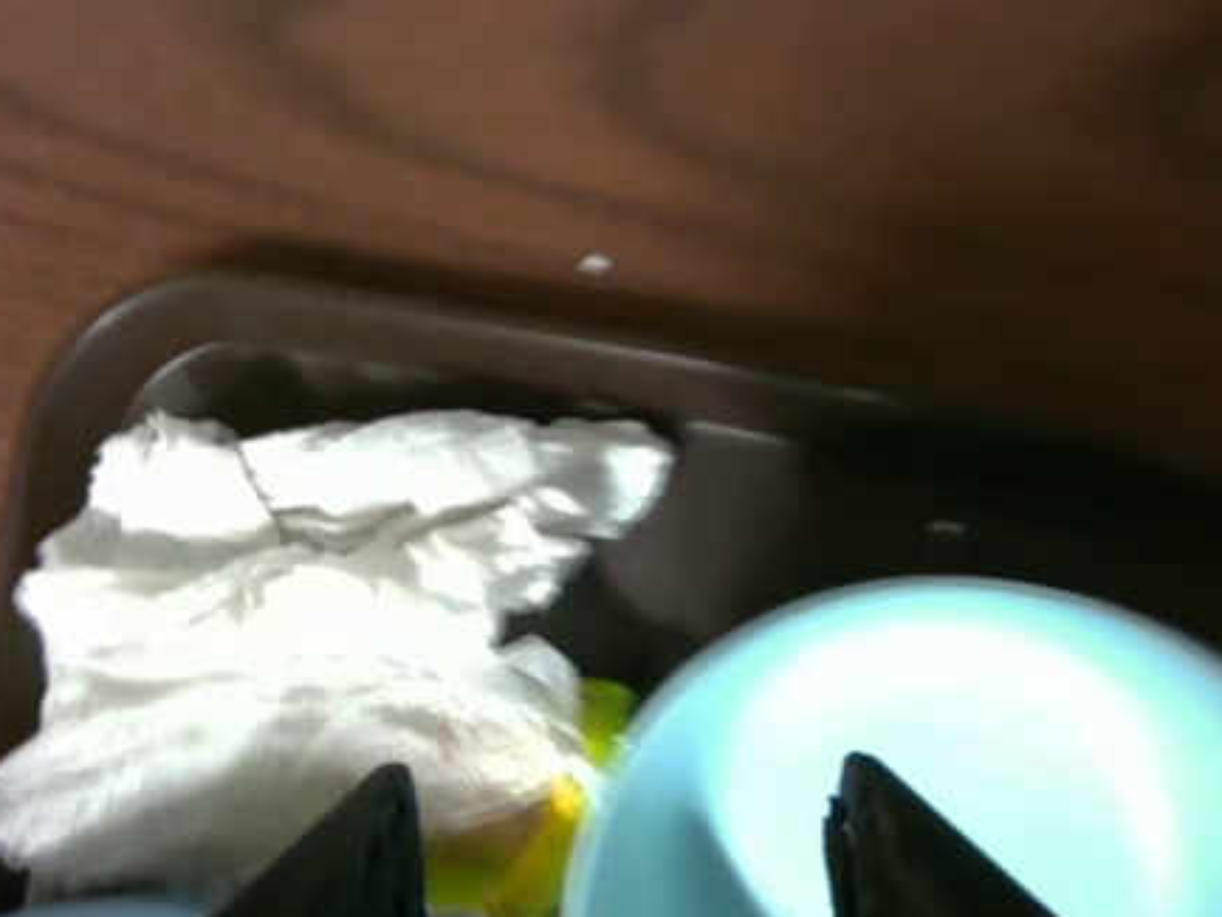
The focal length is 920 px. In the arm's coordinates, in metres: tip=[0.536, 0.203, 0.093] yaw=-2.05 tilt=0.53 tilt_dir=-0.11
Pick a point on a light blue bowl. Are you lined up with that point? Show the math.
Light blue bowl: pixel (1090, 743)
Where the gripper would land: (678, 745)
Offset right in the image ≈ 0.064 m
Offset up in the image ≈ 0.001 m
Image right, in the arm's axes = (cos(yaw), sin(yaw)) = (cos(-2.05), sin(-2.05)) = (-0.461, -0.887)
Image up, in the arm's axes = (-sin(yaw), cos(yaw)) = (0.887, -0.461)
Move = offset right × image right + offset up × image up = 0.064 × (-0.461, -0.887) + 0.001 × (0.887, -0.461) = (-0.029, -0.057) m
Target = tip + move = (0.536, 0.203) + (-0.029, -0.057) = (0.507, 0.146) m
Distance to move = √((-0.029)² + (-0.057)²) = 0.064 m
Lined up (within 0.02 m)? 0.064 ≥ 0.02, so no
